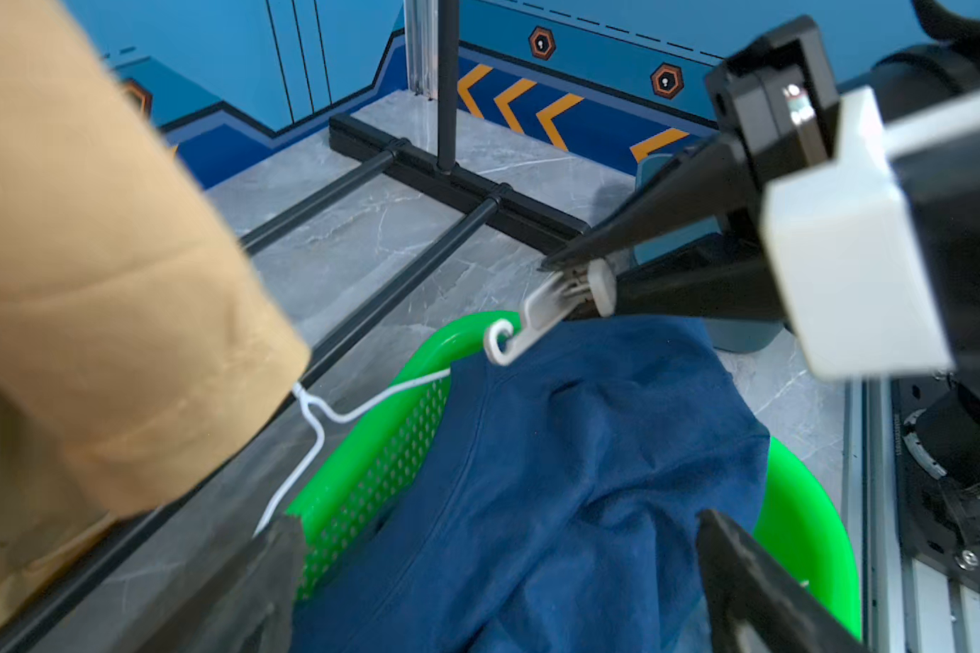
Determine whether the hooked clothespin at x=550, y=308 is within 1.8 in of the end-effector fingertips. No
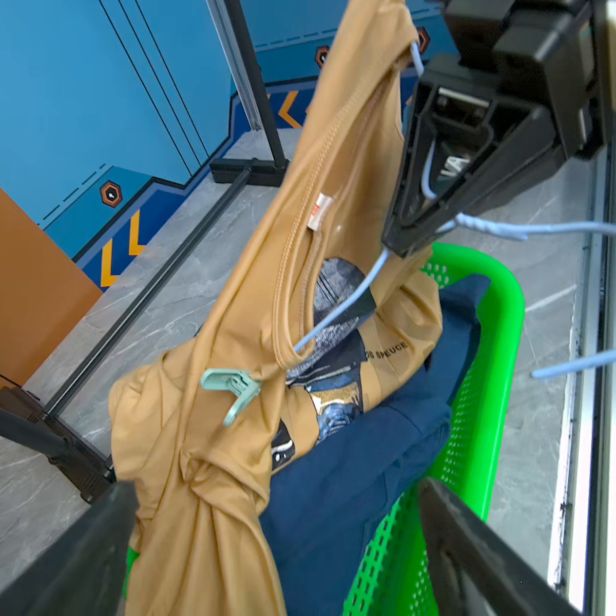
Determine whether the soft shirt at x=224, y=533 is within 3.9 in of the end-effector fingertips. No
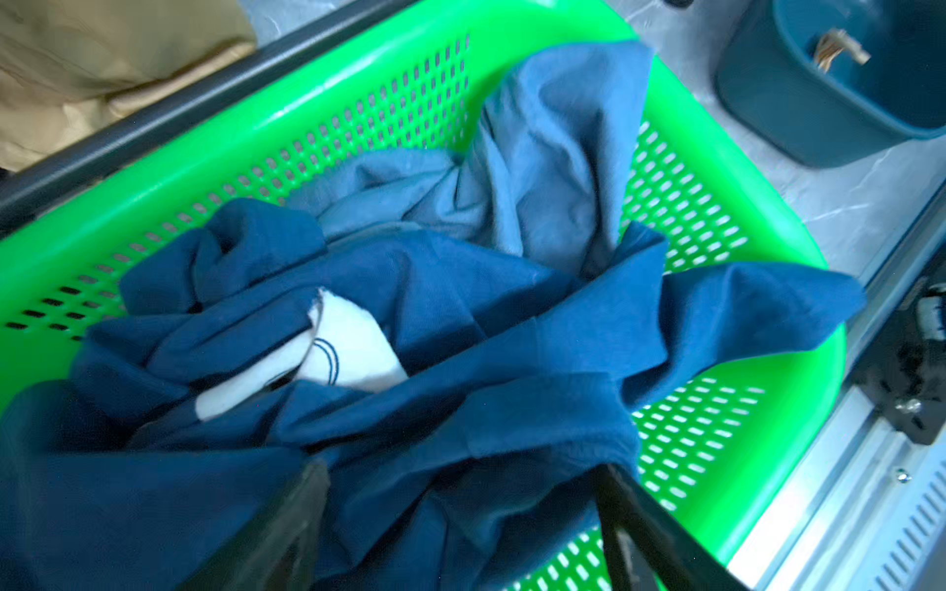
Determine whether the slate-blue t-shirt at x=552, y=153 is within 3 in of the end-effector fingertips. No
